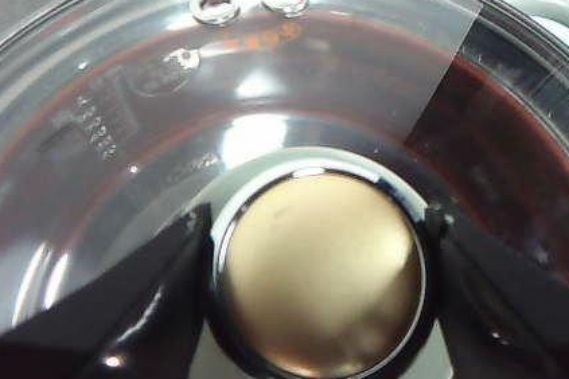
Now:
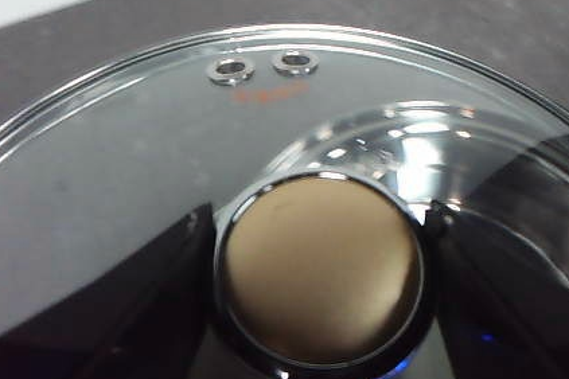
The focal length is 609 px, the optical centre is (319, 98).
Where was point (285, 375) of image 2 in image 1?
moved
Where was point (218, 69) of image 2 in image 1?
moved
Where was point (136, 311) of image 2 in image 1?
on the gripper
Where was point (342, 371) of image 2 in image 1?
moved
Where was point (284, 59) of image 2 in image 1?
moved
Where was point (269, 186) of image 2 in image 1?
moved
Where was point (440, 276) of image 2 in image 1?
on the gripper
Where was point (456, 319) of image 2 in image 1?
on the gripper
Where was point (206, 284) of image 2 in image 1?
on the gripper
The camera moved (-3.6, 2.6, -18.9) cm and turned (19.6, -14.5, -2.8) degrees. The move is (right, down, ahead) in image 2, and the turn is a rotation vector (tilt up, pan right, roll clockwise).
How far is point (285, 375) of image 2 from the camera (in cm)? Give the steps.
Same point in image 1: it moved, so can't triangulate
Depth by eye ≈ 10.0 cm
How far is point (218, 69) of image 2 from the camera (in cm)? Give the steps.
Same point in image 1: it moved, so can't triangulate
Depth by eye ≈ 20.1 cm
